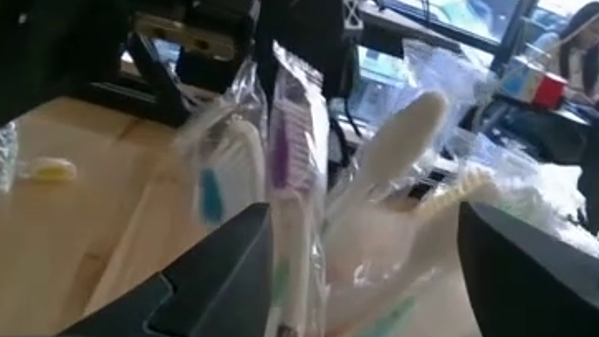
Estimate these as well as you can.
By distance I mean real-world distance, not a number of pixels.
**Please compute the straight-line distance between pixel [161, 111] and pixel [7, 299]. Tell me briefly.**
That's roughly 30.0 cm.

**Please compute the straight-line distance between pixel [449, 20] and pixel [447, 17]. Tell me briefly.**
That's roughly 2.4 cm.

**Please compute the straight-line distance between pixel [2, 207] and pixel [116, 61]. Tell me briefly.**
That's roughly 17.2 cm.

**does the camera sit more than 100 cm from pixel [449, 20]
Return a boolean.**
True

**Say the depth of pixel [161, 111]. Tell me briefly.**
56.1 cm or so.

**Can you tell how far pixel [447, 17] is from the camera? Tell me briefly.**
Looks like 331.4 cm.

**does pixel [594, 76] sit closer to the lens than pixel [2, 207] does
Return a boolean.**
False

